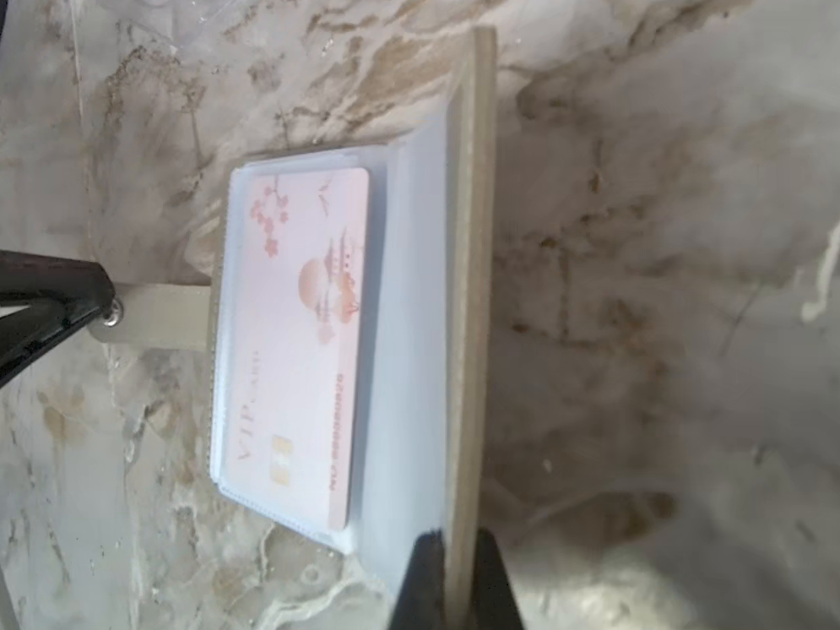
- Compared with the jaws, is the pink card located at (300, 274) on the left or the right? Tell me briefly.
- Should be left.
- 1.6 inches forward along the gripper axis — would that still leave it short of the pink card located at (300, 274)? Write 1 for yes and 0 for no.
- 1
